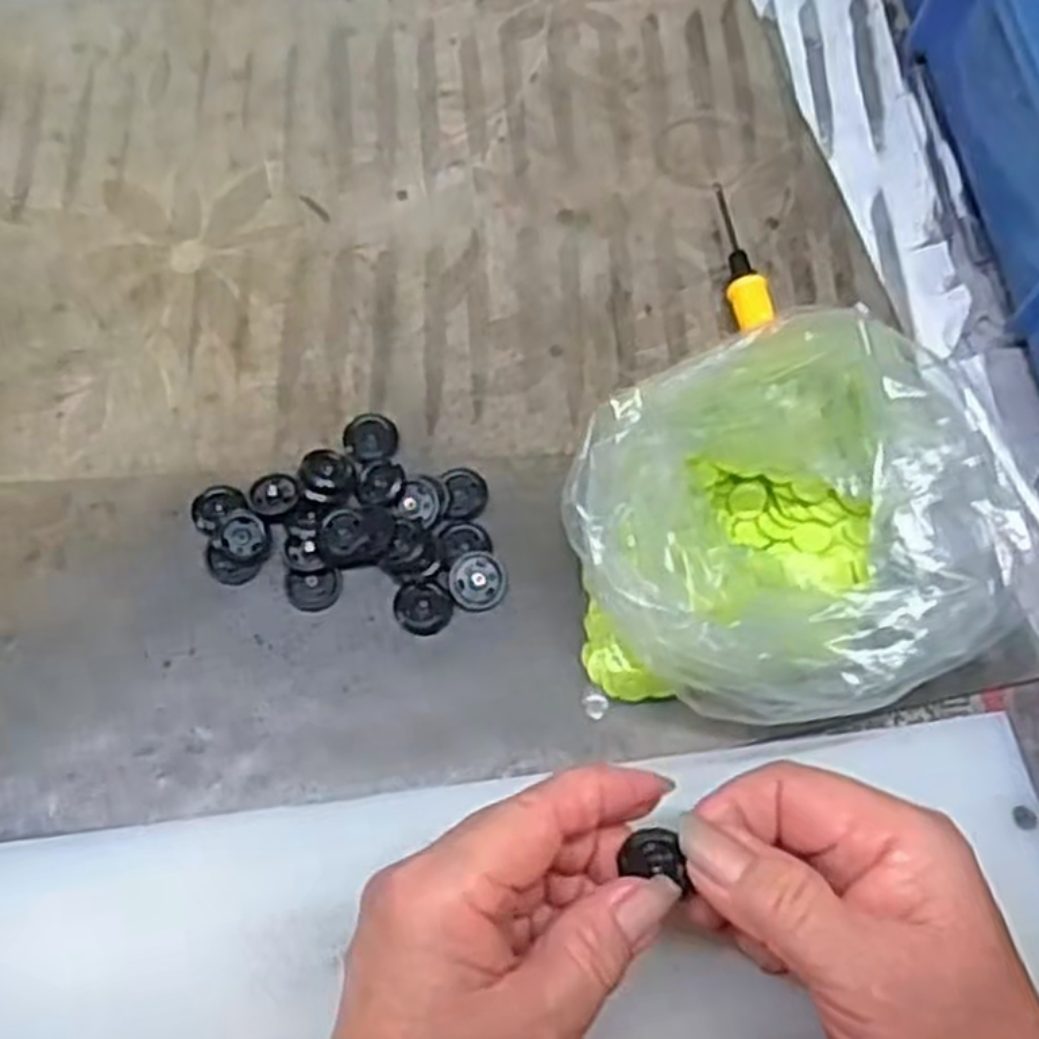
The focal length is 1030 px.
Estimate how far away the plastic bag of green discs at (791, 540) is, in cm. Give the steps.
Endpoints: (562, 514), (1014, 514)
Actual size ≈ 14.8 cm
Size in pixels = 1014 - 562 = 452 px
Depth = focal length × actual size / size in pixels = 1030 × 14.8 / 452 = 33.7 cm
